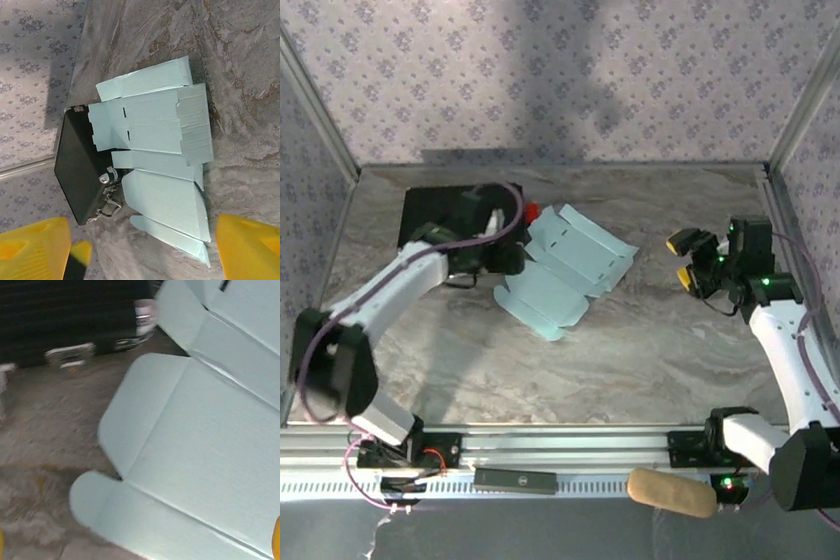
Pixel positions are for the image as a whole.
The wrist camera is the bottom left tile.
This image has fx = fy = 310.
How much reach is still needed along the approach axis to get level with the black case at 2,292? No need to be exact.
around 0.09 m

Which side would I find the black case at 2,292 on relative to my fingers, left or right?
left

